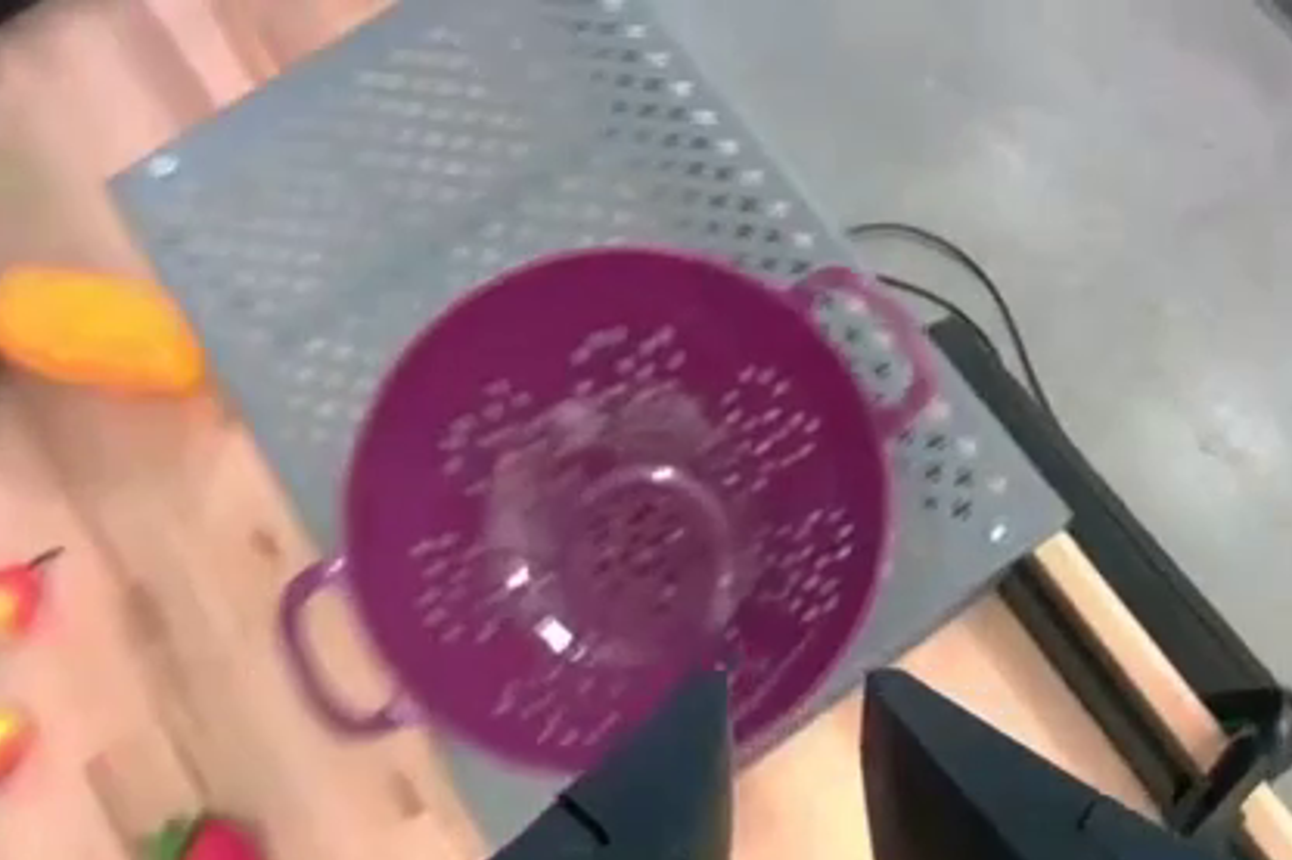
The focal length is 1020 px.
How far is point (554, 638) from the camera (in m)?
0.297
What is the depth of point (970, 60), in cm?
152.8
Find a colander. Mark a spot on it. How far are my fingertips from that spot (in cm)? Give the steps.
Where the fingertips would meet: pixel (816, 726), depth ≈ 10.9 cm
Colander: pixel (619, 495), depth ≈ 32.2 cm
Ahead = object depth - fingertip depth = 32.2 - 10.9 = 21.3 cm
Right of the fingertips ≈ -4.2 cm
Down from the fingertips ≈ -3.7 cm
Straight-line distance = sqrt(ahead^2 + right^2 + down^2) = sqrt(21.3^2 + (-4.2)^2 + (-3.7)^2) = 22.0 cm
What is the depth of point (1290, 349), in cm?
138.1
